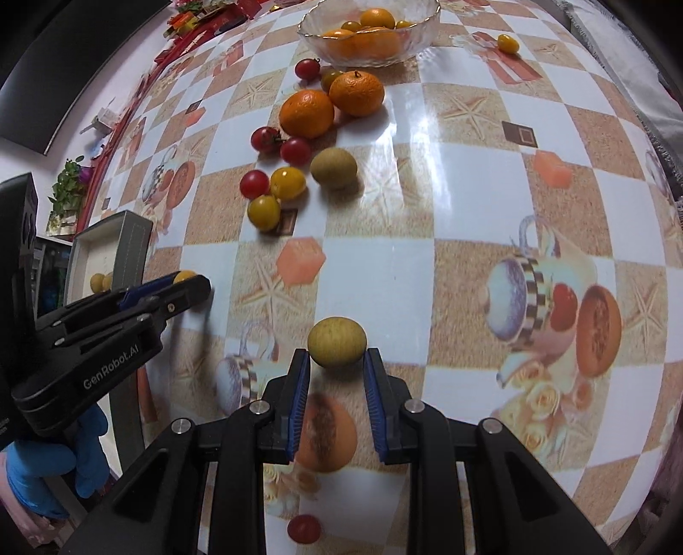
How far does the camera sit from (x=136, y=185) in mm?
246

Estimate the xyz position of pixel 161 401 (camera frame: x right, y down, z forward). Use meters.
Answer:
(-0.153, 0.098, 0.180)

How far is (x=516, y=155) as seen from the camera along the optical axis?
0.392 ft

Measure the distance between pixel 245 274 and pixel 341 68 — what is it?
0.197 m

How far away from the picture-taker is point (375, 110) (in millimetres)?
153

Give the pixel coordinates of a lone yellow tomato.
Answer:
[507, 43]

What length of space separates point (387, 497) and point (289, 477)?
0.210 ft

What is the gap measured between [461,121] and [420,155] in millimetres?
45

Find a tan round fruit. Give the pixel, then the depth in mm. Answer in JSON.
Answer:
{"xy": [336, 340], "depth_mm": 112}

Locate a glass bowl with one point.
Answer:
[420,47]

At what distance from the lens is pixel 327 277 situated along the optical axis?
0.147 metres

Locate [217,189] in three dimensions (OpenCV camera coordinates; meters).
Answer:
(-0.096, -0.083, 0.187)

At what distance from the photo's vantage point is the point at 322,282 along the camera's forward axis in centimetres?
14.8

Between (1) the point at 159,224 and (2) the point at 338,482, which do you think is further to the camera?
(1) the point at 159,224

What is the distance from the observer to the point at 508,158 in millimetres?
121

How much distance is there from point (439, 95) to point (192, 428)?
0.231m

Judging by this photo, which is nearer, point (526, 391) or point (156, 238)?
point (526, 391)

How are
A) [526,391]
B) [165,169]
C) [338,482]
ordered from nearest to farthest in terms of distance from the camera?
1. [526,391]
2. [338,482]
3. [165,169]

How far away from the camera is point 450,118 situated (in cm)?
13.5

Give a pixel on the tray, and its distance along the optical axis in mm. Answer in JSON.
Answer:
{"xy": [132, 239], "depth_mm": 192}

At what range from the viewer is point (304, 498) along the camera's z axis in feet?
0.433
